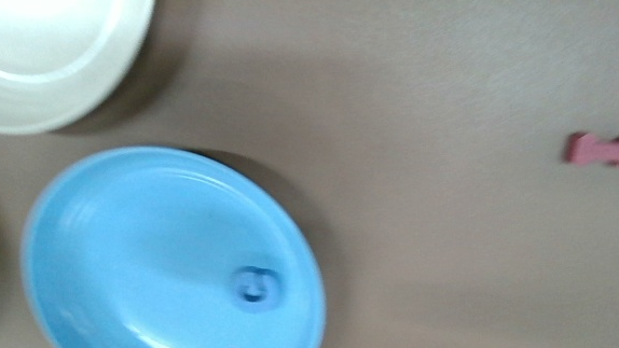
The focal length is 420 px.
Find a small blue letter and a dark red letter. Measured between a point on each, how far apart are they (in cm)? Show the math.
Small blue letter: at (253, 287), depth ~ 27.6 cm
Dark red letter: at (597, 149), depth ~ 22.4 cm
Gap in the image plane ~ 20.7 cm
Depth gap = 27.6 - 22.4 = 5.2 cm
Distance = sqrt(gap in the image plane**2 + depth gap**2) = sqrt(20.7**2 + 5.2**2) = 21.3 cm
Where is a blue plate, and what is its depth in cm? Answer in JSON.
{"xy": [132, 250], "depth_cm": 28.0}
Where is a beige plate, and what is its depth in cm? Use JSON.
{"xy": [36, 35], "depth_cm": 23.9}
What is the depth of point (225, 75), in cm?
23.9
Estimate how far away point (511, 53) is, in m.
0.216
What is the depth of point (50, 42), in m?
0.239
